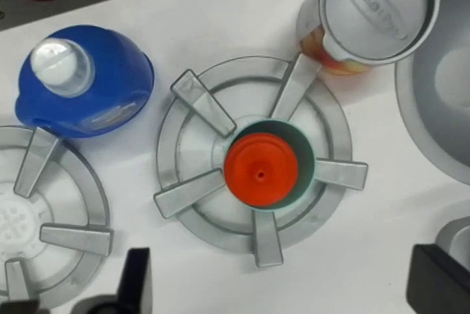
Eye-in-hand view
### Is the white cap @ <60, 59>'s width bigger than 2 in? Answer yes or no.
No.

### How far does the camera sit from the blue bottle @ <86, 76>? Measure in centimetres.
21.3

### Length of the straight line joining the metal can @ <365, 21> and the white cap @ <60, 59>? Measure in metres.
0.168

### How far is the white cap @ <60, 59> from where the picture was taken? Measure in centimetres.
19.8

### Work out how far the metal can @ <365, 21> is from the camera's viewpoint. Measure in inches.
10.3

